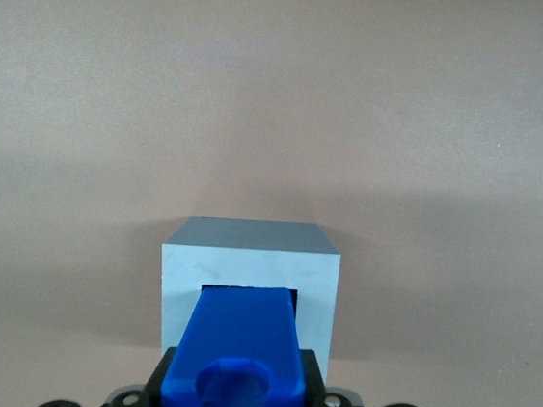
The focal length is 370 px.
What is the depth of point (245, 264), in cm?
18.7
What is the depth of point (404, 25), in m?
0.24
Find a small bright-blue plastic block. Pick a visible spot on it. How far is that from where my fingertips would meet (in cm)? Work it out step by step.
Where the fingertips would meet: at (246, 359), depth ≈ 15.5 cm
Small bright-blue plastic block: at (233, 386), depth ≈ 13.1 cm
Forward = object depth − fingertip depth = 13.1 − 15.5 = -2.4 cm
Right of the fingertips ≈ -0.3 cm
Down from the fingertips ≈ 0.1 cm
Distance = √(forward² + right² + down²) = √((-2.4)² + (-0.3)² + 0.1²) = 2.4 cm
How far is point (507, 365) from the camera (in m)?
0.30
